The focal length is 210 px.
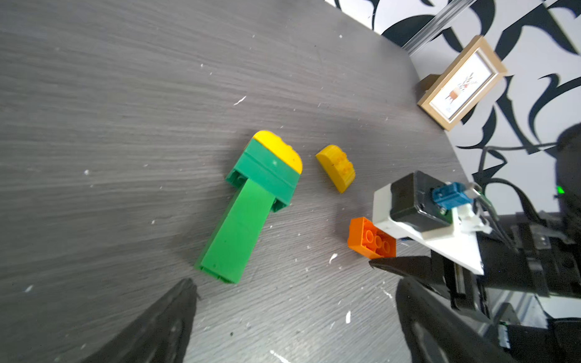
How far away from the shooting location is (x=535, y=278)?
15.9 cm

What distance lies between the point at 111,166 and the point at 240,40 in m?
0.226

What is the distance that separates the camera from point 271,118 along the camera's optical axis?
27.3cm

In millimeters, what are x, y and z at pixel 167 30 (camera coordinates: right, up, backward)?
(-140, 162, -234)

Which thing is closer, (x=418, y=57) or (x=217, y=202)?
(x=217, y=202)

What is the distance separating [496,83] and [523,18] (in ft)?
0.531

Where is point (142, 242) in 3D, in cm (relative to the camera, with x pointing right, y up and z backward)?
(-11.2, -4.3, -16.2)

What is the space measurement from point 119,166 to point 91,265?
0.069 metres

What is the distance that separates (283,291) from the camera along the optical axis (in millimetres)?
207

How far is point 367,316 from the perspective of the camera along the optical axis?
24.9 centimetres

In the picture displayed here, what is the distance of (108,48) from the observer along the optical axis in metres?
0.194

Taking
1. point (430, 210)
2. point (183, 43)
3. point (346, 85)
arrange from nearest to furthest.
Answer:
point (430, 210)
point (183, 43)
point (346, 85)

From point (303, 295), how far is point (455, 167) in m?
0.586

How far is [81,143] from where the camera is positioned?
16.1cm

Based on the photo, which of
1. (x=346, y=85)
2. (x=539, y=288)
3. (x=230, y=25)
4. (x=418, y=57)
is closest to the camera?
(x=539, y=288)

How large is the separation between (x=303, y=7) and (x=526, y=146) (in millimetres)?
678

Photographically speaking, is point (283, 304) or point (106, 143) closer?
point (106, 143)

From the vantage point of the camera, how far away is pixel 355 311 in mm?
243

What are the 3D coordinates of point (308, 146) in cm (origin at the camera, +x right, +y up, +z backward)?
(2.6, 4.7, -29.2)

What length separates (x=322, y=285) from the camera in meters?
0.231

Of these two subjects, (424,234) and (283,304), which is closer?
(424,234)

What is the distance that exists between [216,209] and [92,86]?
144 mm

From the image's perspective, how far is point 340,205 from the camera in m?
0.286
